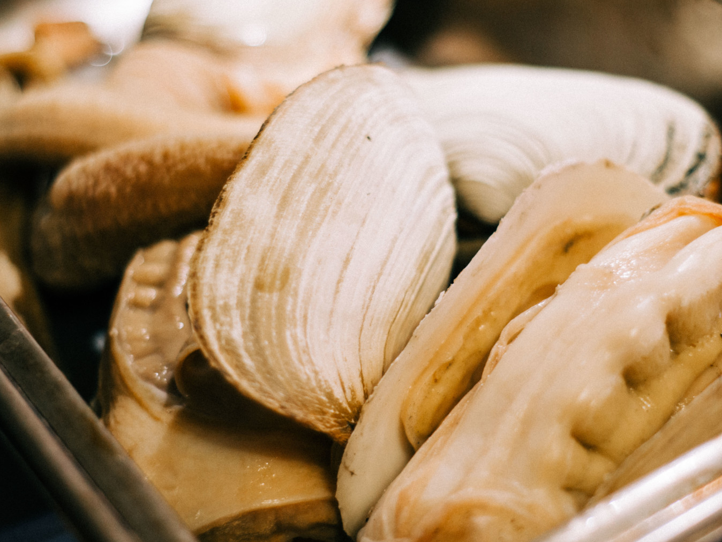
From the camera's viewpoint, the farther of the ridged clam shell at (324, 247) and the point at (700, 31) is the point at (700, 31).
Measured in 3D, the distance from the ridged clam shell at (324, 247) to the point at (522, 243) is 6.9 cm.
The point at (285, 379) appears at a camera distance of 30.1 cm.
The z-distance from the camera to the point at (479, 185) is 42.0 cm.
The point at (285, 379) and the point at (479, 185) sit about 15.7 cm from each other.
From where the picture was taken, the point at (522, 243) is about 32.3 cm away.
